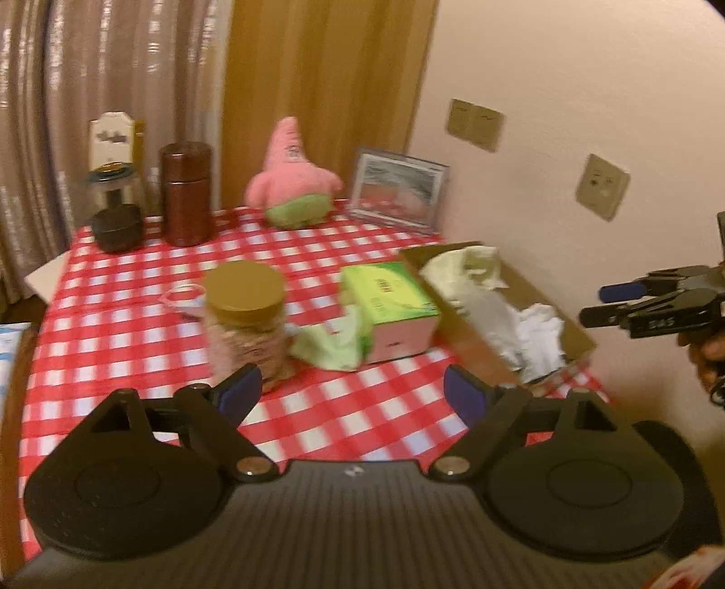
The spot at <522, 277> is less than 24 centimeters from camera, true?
No.
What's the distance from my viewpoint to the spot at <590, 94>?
40.6 centimeters.
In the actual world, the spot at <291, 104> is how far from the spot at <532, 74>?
53.3 centimeters.
